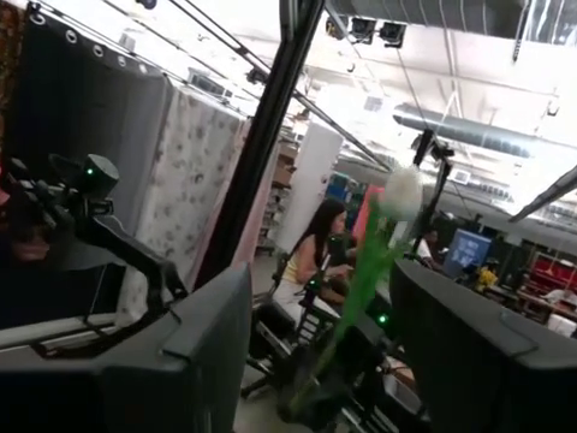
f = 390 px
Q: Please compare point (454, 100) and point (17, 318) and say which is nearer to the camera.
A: point (17, 318)
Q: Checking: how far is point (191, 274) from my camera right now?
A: 3.36 m
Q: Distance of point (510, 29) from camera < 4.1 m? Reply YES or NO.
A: YES
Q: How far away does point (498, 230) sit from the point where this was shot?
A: 5.46 m
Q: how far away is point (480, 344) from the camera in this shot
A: 0.07 m
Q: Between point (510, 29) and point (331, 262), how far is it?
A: 1.68 m
